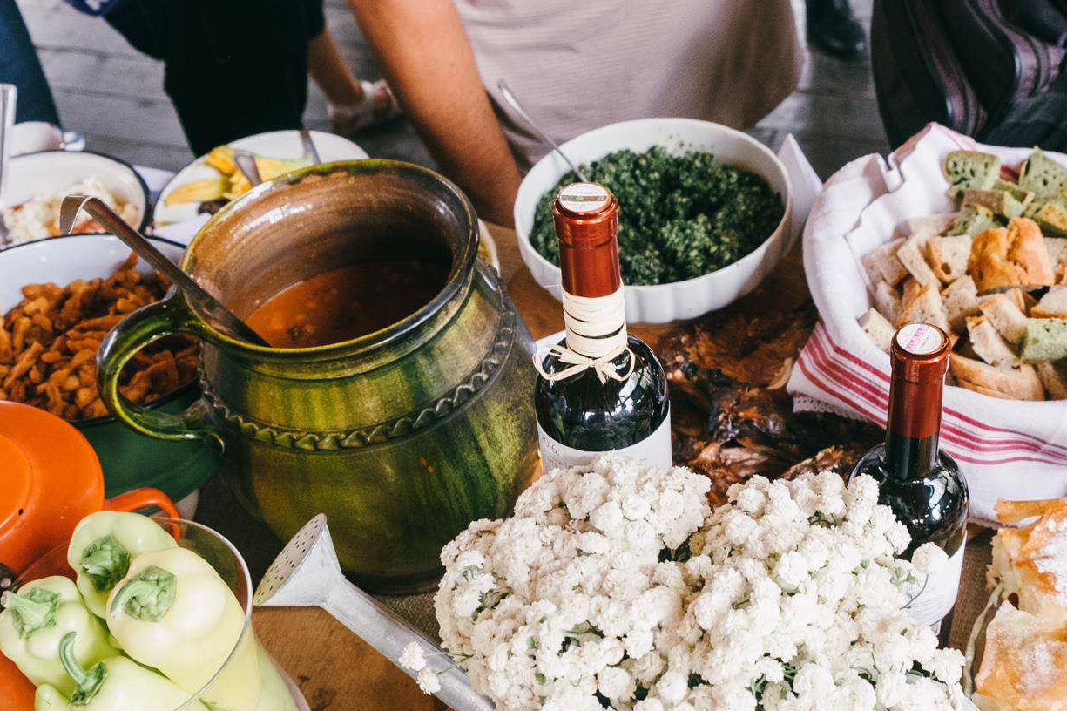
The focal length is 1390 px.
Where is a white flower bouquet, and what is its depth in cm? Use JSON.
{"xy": [698, 638], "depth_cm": 65.4}
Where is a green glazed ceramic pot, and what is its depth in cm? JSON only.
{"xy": [367, 391], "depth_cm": 84.4}
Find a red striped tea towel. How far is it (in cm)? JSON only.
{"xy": [1035, 427], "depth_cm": 93.5}
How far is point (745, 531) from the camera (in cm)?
68.0
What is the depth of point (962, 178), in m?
1.11
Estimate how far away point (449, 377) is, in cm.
87.1
